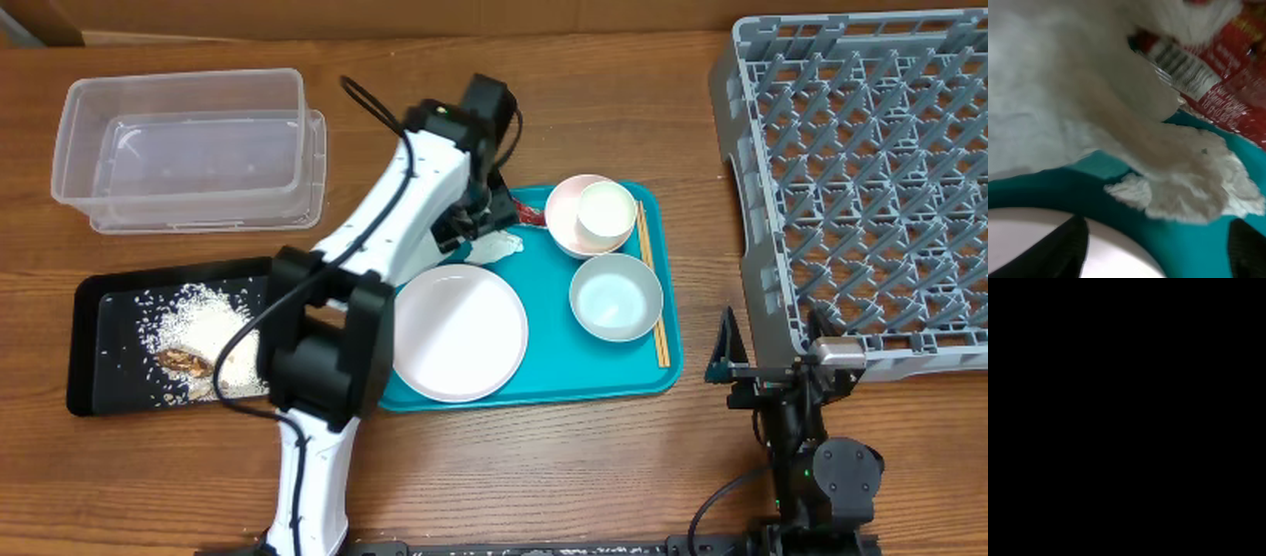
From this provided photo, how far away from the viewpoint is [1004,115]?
111 millimetres

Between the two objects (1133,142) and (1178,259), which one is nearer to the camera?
(1133,142)

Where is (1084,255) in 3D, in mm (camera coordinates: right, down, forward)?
(-16, 44, 97)

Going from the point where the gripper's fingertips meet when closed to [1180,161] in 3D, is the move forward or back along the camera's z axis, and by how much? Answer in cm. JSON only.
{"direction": "forward", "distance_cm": 2.0}

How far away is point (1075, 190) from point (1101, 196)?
0.014m

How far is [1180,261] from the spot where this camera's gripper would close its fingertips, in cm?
8.5

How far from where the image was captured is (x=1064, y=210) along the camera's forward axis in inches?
5.77

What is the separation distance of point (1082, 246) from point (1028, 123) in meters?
0.057

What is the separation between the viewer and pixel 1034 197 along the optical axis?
0.472 ft

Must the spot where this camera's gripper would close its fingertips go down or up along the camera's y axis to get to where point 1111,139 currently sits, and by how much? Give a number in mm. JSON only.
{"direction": "up", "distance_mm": 34}

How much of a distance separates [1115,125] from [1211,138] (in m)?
0.046

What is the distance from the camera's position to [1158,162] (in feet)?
0.373

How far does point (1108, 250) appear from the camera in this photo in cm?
14.4

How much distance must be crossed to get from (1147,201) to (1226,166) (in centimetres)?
4.4

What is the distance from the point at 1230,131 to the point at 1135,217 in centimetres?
7.4

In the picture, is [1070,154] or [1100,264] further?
[1100,264]

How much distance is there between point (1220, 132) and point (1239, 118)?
1.6 centimetres

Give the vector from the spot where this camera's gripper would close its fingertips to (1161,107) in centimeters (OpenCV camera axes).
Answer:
(0.4, -4.8, 1.6)

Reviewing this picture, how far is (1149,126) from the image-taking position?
115 mm

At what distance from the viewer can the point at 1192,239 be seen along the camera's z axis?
153 millimetres

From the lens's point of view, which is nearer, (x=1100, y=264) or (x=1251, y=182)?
(x=1251, y=182)

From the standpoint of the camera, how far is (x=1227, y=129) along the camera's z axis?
11.1cm

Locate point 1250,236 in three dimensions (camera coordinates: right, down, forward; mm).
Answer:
(37, 30, 71)

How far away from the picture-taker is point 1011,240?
14.8cm

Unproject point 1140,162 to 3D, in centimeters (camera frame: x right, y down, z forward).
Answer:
(0.6, 1.1, 11.5)
